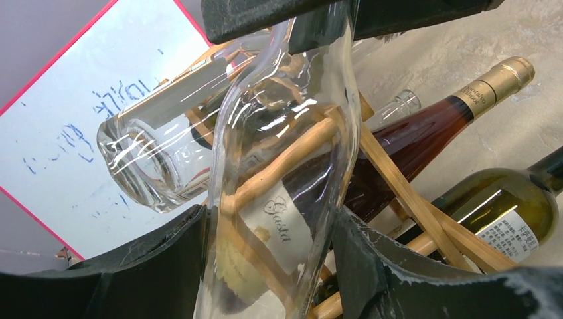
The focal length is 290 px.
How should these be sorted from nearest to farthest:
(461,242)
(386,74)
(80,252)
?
(461,242) → (386,74) → (80,252)

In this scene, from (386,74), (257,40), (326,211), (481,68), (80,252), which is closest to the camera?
(326,211)

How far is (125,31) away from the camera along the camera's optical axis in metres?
0.385

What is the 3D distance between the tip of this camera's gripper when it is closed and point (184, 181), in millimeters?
86

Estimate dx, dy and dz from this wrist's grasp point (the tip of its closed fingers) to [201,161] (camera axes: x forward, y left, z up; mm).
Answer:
(52, 51, 26)

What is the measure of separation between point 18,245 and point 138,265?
740 millimetres

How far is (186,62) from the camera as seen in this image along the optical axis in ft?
1.305

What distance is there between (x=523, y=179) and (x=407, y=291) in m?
0.239

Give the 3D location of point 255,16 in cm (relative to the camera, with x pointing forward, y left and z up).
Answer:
(7.9, 0.8, 4.0)

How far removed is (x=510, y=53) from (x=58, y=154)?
0.666 meters

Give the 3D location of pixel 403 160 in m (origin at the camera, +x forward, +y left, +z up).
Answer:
(0.228, -0.094, 0.001)

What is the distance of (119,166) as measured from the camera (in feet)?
0.632

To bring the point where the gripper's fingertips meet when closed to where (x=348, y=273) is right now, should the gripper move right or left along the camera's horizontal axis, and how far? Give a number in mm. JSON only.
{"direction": "right", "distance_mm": 32}

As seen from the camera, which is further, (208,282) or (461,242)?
(461,242)

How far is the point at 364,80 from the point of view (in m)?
0.460

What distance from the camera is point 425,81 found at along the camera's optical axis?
41.2cm

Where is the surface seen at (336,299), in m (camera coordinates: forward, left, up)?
(0.196, -0.035, -0.094)

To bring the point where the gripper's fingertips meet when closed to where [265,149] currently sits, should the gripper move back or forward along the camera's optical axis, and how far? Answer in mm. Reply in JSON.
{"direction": "back", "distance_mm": 21}

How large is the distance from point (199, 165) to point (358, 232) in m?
0.134

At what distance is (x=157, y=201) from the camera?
208mm

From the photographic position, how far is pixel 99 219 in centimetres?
47.2

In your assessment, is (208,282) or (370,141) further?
(370,141)

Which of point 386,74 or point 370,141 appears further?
point 386,74

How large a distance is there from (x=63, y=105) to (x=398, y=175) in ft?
1.549

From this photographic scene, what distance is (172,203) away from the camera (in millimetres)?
213

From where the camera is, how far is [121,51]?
39.3 cm

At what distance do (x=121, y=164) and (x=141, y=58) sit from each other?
0.267 metres
